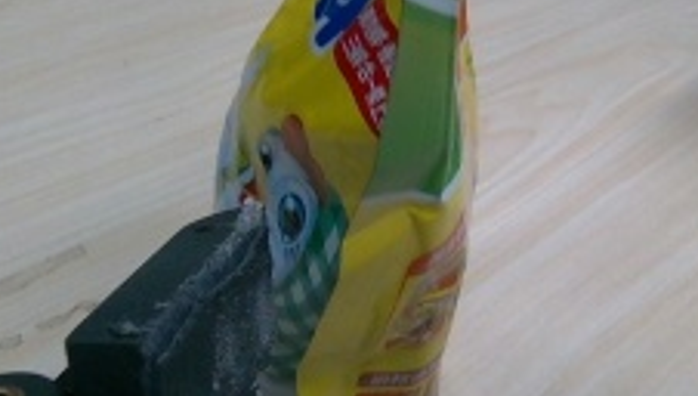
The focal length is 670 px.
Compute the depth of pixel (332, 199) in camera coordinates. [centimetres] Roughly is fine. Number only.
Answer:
12
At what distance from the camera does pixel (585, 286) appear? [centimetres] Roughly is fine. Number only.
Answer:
23
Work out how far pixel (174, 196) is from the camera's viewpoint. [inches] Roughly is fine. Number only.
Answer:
11
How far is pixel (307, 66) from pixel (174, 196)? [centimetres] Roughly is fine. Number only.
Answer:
16
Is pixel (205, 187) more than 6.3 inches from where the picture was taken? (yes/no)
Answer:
Yes.
